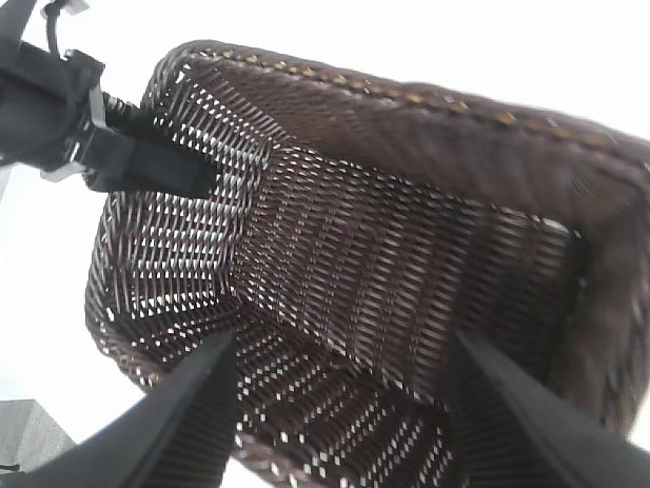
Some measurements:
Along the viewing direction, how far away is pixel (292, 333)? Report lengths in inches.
About 14.8 inches
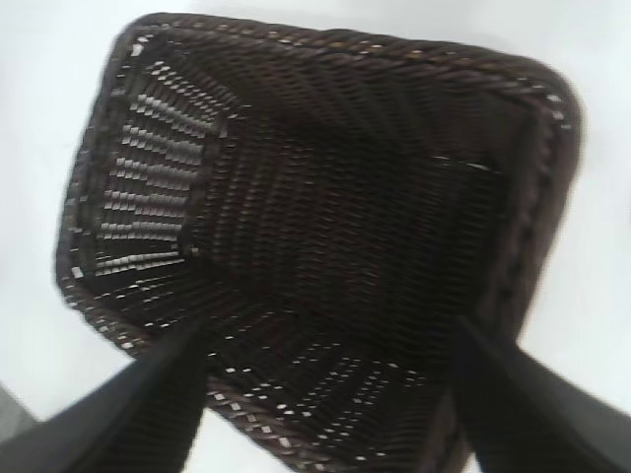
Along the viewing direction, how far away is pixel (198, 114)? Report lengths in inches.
About 15.7 inches
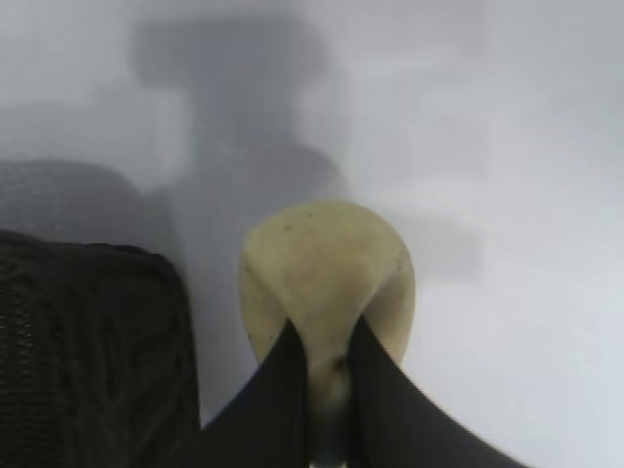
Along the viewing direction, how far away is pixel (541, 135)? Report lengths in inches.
About 8.0 inches
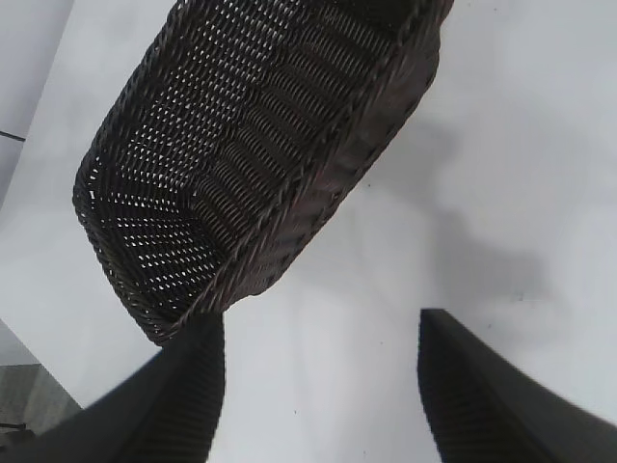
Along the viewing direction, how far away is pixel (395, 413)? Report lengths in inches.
About 12.8 inches
